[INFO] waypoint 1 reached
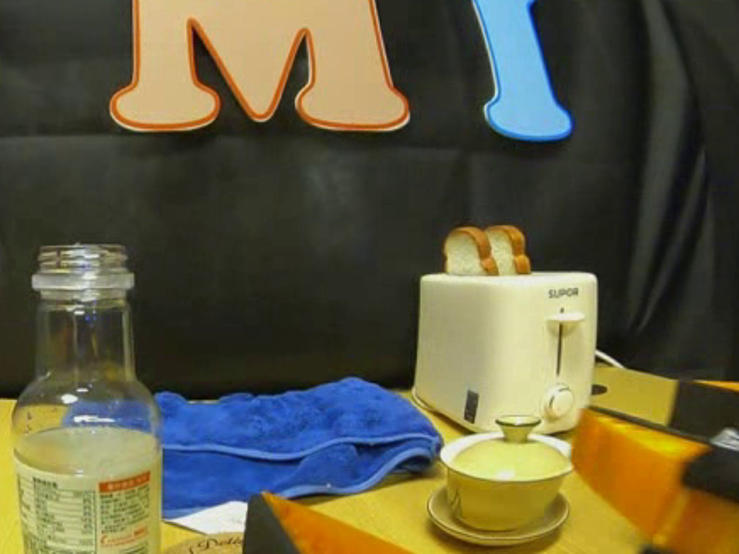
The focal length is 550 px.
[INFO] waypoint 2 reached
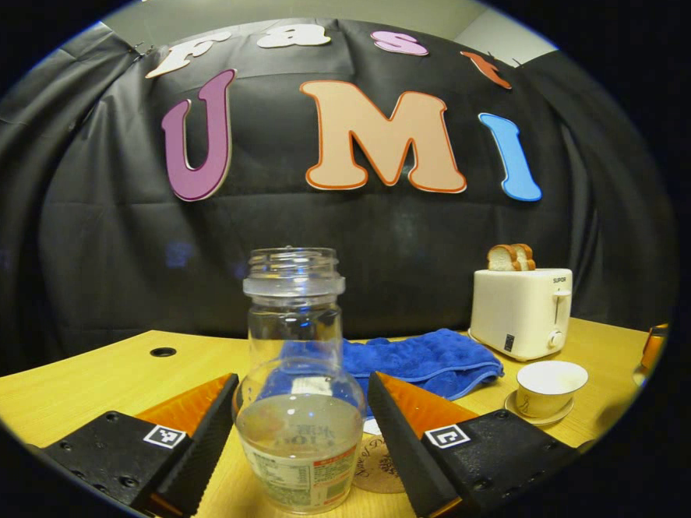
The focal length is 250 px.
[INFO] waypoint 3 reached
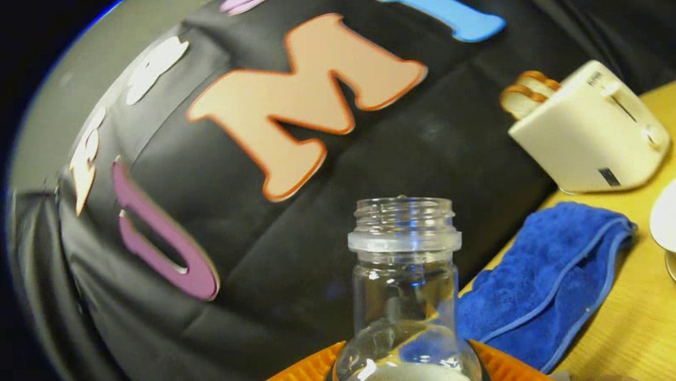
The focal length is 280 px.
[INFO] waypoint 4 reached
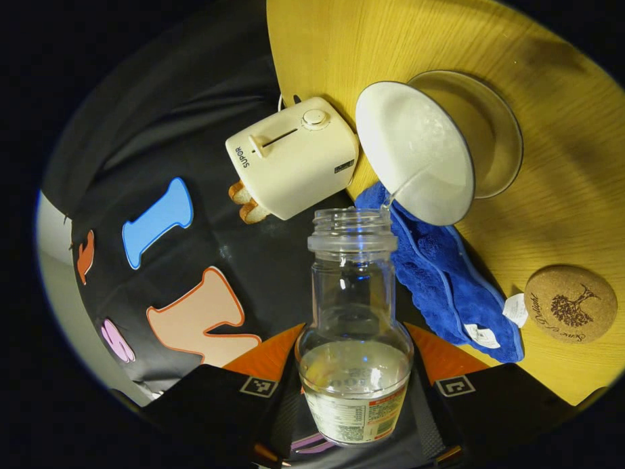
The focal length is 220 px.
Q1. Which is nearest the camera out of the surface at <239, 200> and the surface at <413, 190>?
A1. surface at <413, 190>

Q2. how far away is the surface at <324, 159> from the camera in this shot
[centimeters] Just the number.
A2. 25.4

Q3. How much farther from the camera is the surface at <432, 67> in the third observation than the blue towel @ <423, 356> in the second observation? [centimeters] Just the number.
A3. 9.2

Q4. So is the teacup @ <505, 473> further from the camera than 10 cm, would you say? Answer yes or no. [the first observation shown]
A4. Yes.

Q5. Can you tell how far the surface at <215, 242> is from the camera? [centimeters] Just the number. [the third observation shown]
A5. 45.5

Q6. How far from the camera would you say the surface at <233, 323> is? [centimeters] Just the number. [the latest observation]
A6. 39.6

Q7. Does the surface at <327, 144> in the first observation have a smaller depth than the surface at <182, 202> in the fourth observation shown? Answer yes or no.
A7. No.

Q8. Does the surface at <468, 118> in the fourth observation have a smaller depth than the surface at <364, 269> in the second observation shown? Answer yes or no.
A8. Yes.

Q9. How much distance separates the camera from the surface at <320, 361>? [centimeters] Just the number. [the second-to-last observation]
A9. 9.6

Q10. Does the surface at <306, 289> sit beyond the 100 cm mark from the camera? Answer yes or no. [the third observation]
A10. No.

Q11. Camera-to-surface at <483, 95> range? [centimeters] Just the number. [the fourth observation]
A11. 6.7

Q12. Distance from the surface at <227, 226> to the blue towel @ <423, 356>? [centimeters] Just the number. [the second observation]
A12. 43.6

